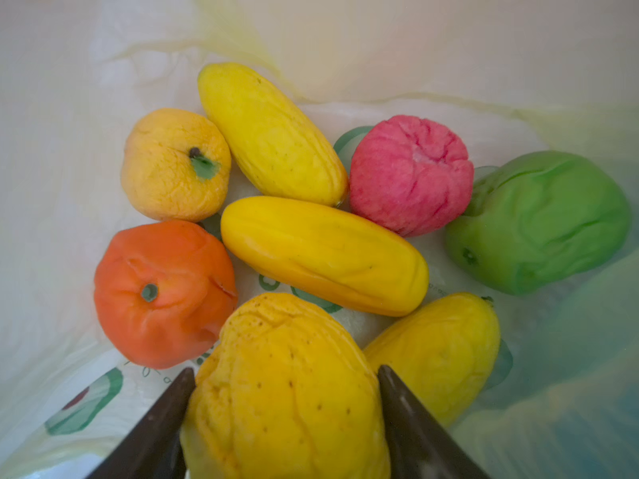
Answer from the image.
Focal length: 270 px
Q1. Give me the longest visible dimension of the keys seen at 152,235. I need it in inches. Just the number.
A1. not in view

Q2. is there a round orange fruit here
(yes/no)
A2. yes

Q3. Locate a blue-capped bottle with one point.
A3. can't see any blue-capped bottle

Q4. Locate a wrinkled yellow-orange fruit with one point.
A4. 283,418

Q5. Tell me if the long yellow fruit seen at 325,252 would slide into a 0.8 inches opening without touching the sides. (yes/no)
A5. no

